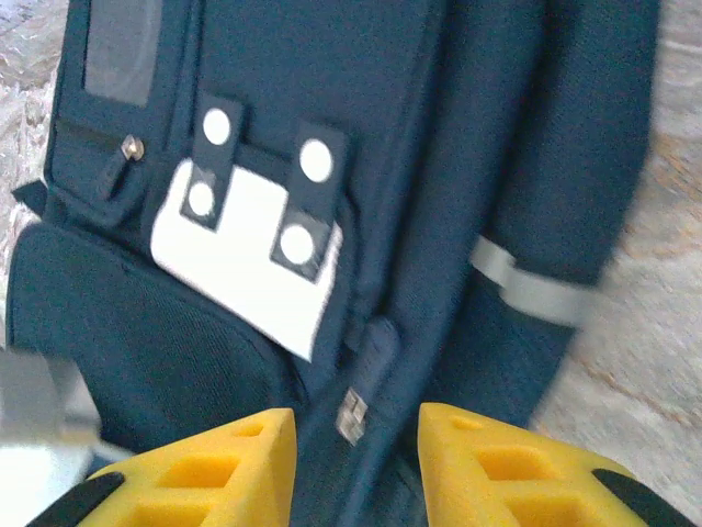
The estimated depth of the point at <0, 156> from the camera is 18.5 in.
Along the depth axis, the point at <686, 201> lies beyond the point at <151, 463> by 3.0 in.
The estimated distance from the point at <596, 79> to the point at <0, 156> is 23.0 in.
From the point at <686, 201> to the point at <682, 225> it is 0.3 in.
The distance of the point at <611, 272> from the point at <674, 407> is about 1.9 in.
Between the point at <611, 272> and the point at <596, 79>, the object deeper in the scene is the point at <611, 272>.
